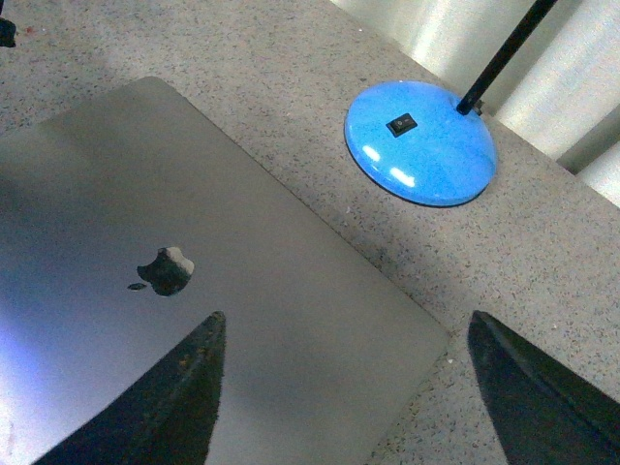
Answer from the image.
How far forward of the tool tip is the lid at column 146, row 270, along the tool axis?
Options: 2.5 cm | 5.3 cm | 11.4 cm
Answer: 11.4 cm
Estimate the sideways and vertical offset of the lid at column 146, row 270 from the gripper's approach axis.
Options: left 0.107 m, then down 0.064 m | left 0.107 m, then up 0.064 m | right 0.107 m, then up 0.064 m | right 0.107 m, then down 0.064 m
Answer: left 0.107 m, then down 0.064 m
